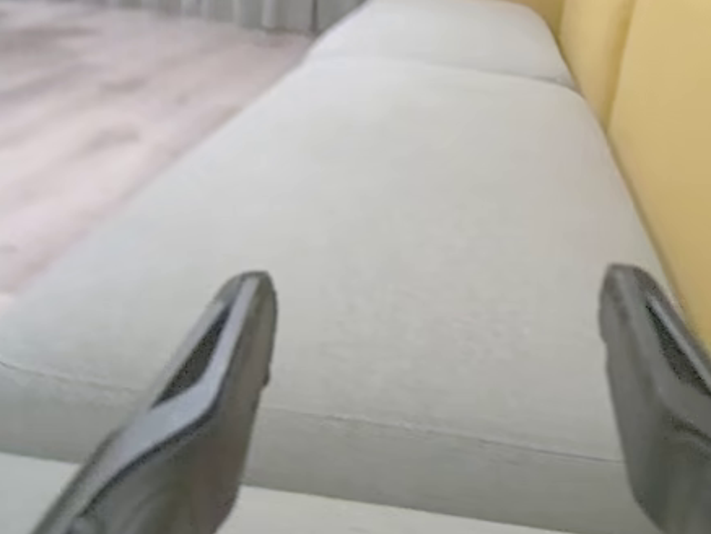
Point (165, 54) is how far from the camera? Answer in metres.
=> 2.887 m
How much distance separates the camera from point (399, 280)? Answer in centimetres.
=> 63.3 cm
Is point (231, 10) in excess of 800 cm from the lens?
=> No
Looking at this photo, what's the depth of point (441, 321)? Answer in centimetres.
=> 59.2 cm
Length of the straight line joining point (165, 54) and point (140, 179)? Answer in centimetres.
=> 125.7 cm
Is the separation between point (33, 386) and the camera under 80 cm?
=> Yes
